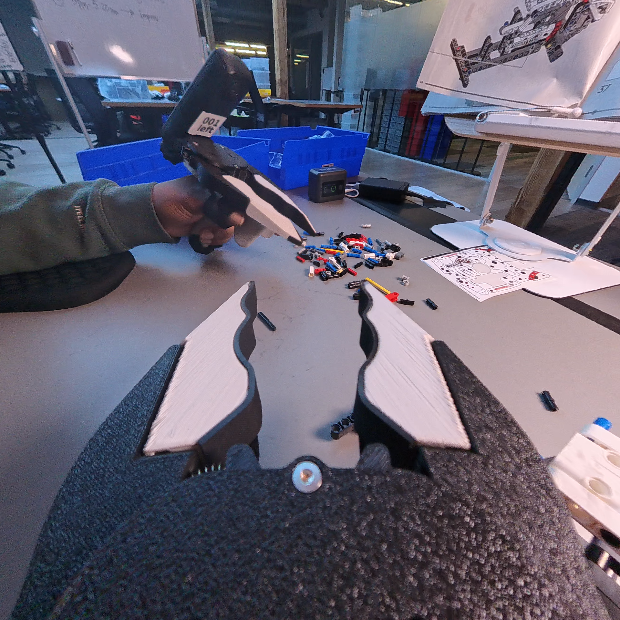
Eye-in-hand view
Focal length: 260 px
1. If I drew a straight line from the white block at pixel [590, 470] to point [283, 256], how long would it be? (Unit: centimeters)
About 34.7 cm
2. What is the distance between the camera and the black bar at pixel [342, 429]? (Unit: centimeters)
About 17.5 cm
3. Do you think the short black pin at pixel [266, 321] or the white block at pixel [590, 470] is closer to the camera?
The white block
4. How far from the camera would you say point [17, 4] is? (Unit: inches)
About 137.7 in
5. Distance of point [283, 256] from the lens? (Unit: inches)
About 15.0 in
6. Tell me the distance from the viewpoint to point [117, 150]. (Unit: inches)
About 18.2 in
